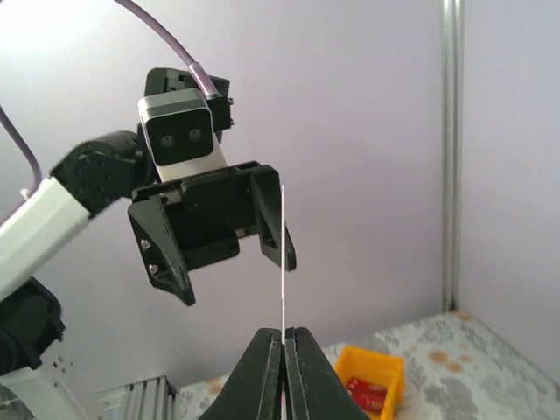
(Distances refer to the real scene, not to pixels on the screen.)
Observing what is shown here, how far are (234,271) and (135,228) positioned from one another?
1.901 feet

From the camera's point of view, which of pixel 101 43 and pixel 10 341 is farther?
pixel 101 43

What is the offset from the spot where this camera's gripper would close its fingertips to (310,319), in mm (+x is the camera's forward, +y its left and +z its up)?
(799, -70, -227)

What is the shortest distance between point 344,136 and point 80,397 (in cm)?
62.5

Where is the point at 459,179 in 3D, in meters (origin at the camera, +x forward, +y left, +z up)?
(0.846, -0.406, 0.068)

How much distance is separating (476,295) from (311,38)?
2.246ft

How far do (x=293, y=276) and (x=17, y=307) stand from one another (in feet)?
1.789

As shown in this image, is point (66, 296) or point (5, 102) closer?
point (5, 102)

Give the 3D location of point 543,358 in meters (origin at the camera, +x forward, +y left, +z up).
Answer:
(0.715, -0.510, -0.287)

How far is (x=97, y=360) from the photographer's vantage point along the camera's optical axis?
80.8 cm

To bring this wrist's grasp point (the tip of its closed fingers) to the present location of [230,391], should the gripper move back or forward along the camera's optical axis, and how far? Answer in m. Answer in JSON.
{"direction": "back", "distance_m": 0.034}

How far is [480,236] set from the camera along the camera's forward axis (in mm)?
822

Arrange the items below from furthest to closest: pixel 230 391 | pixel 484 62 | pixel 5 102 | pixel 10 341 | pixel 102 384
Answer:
pixel 102 384 > pixel 484 62 > pixel 5 102 > pixel 10 341 > pixel 230 391

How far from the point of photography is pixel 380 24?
2.367ft

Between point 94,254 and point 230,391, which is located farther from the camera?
point 94,254

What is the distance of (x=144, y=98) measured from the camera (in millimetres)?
235

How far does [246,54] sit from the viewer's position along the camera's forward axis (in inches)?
26.94

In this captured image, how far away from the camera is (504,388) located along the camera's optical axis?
2.308ft

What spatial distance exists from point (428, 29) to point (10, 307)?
82.3 centimetres

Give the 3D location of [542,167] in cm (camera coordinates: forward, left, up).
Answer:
(63.2, -44.6, 7.2)

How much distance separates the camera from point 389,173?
82.3 cm

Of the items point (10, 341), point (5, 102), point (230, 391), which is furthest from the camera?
point (5, 102)

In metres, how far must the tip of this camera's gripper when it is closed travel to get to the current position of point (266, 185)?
0.179

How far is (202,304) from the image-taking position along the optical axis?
0.820 m

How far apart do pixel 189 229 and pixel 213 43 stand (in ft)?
1.626

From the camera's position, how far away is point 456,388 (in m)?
0.719

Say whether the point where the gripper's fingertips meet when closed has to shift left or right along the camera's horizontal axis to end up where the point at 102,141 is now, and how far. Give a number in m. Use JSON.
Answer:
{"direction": "left", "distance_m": 0.157}
